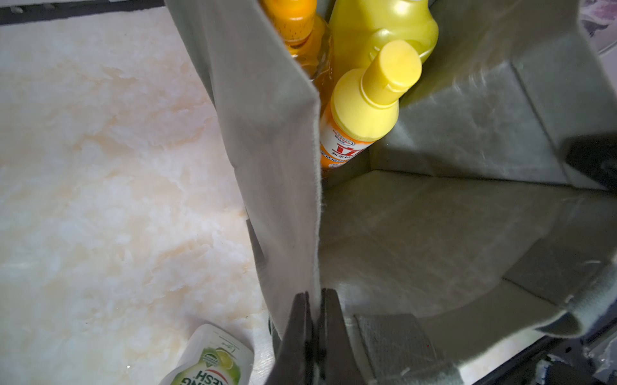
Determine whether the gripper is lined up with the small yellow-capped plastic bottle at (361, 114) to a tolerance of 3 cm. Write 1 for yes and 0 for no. 0
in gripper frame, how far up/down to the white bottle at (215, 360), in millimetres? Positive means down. 178
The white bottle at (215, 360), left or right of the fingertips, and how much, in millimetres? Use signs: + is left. 104
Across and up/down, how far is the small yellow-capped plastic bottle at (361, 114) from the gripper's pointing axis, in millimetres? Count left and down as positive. (-35, -61)
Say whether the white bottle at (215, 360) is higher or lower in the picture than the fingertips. lower
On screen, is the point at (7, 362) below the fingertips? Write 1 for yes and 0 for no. 1
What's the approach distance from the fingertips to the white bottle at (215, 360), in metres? 0.066
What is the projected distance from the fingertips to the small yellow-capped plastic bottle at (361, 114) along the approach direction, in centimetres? 9.2
